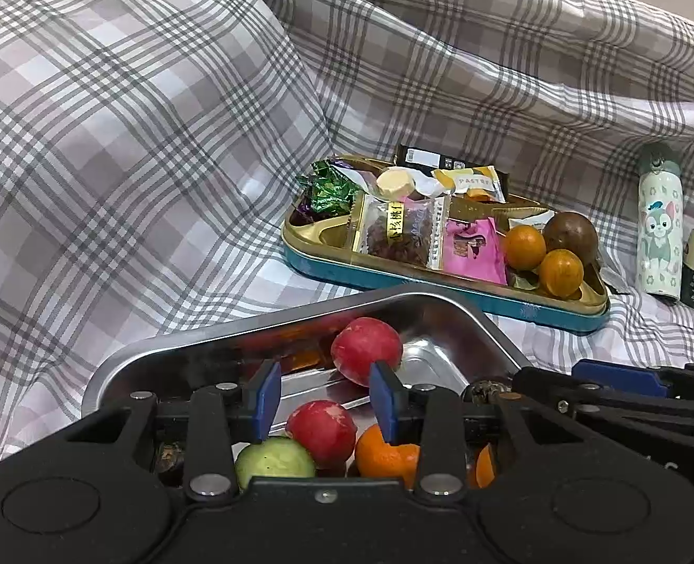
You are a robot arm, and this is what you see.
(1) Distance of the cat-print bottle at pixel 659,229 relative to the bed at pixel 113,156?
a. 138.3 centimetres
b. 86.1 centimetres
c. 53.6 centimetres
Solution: c
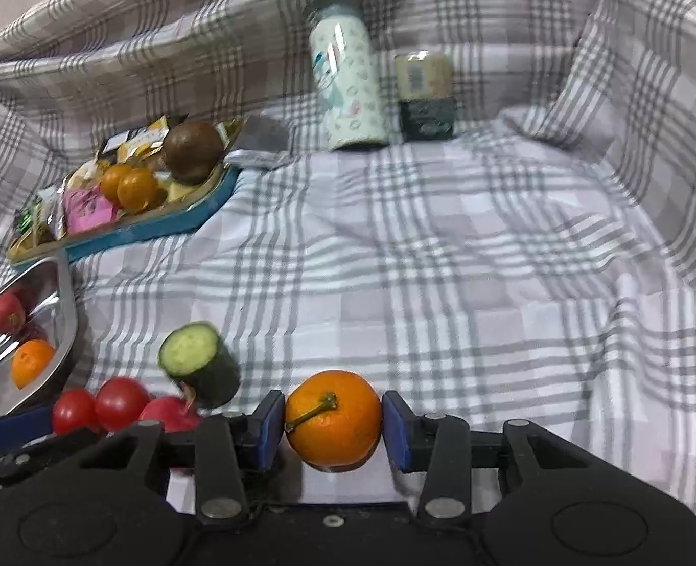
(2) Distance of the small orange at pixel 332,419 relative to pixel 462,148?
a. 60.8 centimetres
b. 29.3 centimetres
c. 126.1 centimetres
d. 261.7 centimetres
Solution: b
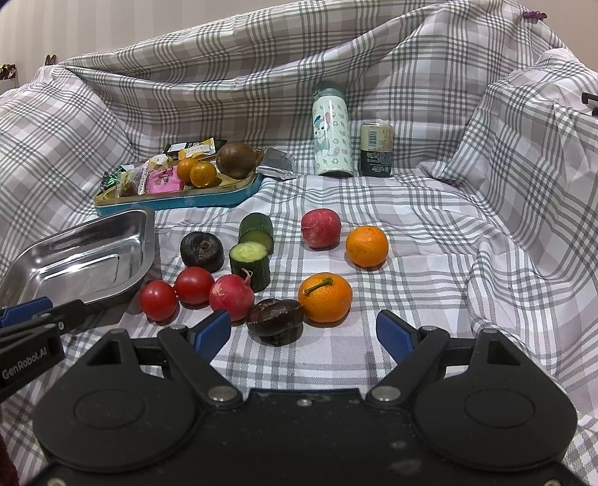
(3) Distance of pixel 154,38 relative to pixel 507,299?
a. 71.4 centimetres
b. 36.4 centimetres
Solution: a
